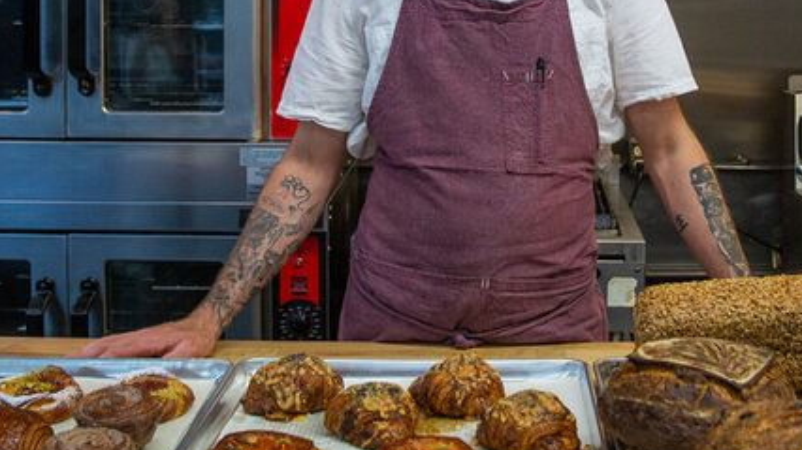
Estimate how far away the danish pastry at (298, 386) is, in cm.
168.0
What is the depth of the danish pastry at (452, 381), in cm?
168.0
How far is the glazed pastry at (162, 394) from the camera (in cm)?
170.7
